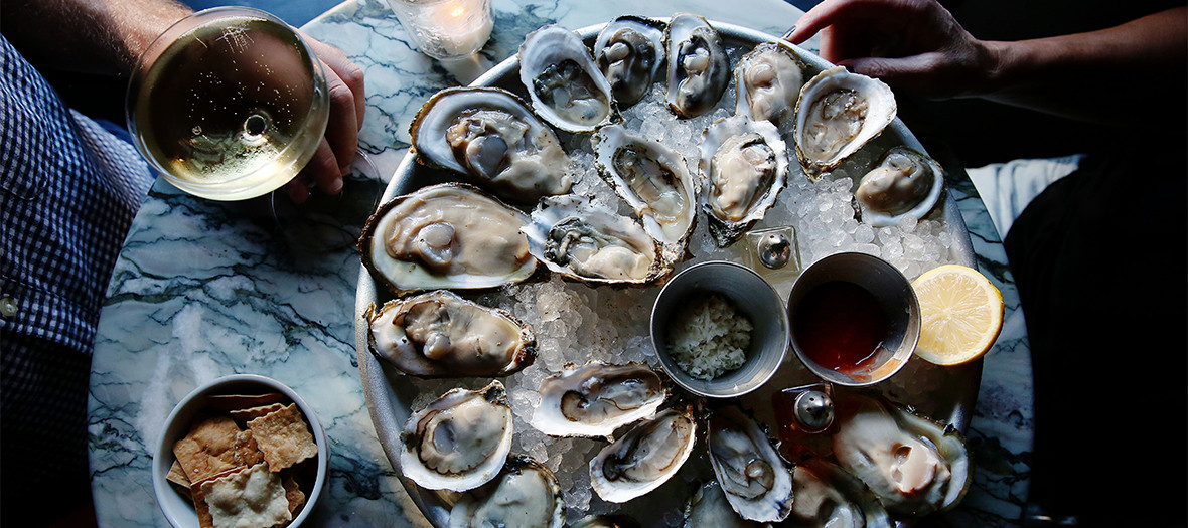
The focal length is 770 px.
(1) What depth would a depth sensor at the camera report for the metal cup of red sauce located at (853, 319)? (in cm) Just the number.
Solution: 37.8
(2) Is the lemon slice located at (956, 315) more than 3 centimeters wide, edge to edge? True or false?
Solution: True
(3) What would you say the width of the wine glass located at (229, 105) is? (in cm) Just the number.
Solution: 10.0
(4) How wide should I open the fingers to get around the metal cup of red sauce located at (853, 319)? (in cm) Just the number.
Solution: 6.7
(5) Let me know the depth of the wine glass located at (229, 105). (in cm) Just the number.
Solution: 40.2
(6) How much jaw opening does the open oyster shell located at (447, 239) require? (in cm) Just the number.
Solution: 5.4
